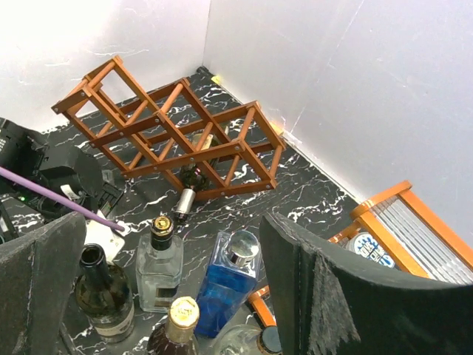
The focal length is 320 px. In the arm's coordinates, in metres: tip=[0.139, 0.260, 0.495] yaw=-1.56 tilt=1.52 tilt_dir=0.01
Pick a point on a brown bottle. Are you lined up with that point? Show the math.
Brown bottle: at (172, 340)
Where the gripper would land if lowered straight down: (169, 314)
Offset right in the picture ≈ 0.004 m
Offset up in the picture ≈ -0.014 m
Picture right, in the arm's axes = (cos(yaw), sin(yaw)) = (cos(-1.56), sin(-1.56)) = (0.011, -1.000)
Picture up, in the arm's axes = (-sin(yaw), cos(yaw)) = (1.000, 0.011)
Move = offset right · picture right + offset up · picture up = 0.004 · (0.011, -1.000) + (-0.014) · (1.000, 0.011) = (-0.014, -0.004) m
Target = tip + move = (0.139, 0.260) + (-0.014, -0.004) = (0.125, 0.256) m
Distance to move = √((-0.014)² + (-0.004)²) = 0.015 m
Lined up (within 0.02 m)? 0.015 < 0.02, so yes
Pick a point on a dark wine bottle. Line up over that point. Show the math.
Dark wine bottle: at (103, 292)
Where the gripper would land if lowered straight down: (169, 314)
Offset right in the picture ≈ -0.080 m
Offset up in the picture ≈ 0.051 m
Picture right, in the arm's axes = (cos(yaw), sin(yaw)) = (cos(-1.56), sin(-1.56)) = (0.011, -1.000)
Picture up, in the arm's axes = (-sin(yaw), cos(yaw)) = (1.000, 0.011)
Move = offset right · picture right + offset up · picture up = -0.080 · (0.011, -1.000) + 0.051 · (1.000, 0.011) = (0.050, 0.081) m
Target = tip + move = (0.139, 0.260) + (0.050, 0.081) = (0.189, 0.341) m
Distance to move = √(0.050² + 0.081²) = 0.095 m
Lined up already (within 0.02 m)? 0.095 ≥ 0.02, so no
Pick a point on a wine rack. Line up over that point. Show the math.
Wine rack: at (244, 151)
Where the gripper would land if lowered straight down: (169, 314)
Offset right in the picture ≈ 0.116 m
Offset up in the picture ≈ 0.277 m
Picture right, in the arm's axes = (cos(yaw), sin(yaw)) = (cos(-1.56), sin(-1.56)) = (0.011, -1.000)
Picture up, in the arm's axes = (-sin(yaw), cos(yaw)) = (1.000, 0.011)
Move = offset right · picture right + offset up · picture up = 0.116 · (0.011, -1.000) + 0.277 · (1.000, 0.011) = (0.278, -0.113) m
Target = tip + move = (0.139, 0.260) + (0.278, -0.113) = (0.417, 0.147) m
Distance to move = √(0.278² + (-0.113)²) = 0.300 m
Lined up already (within 0.02 m)? 0.300 ≥ 0.02, so no
